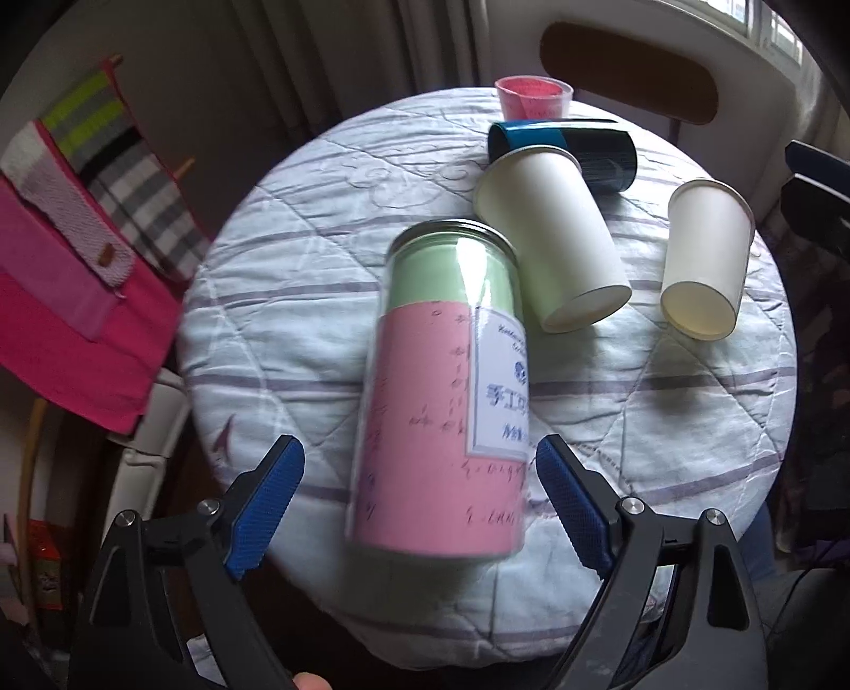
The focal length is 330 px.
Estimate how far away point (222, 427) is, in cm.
18.0
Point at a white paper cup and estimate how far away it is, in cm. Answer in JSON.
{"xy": [532, 195], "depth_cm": 14.7}
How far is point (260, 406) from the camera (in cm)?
18.1
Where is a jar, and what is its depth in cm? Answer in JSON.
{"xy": [441, 456], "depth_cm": 9.4}
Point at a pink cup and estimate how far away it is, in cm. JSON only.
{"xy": [526, 96], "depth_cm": 19.4}
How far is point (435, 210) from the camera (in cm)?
22.8
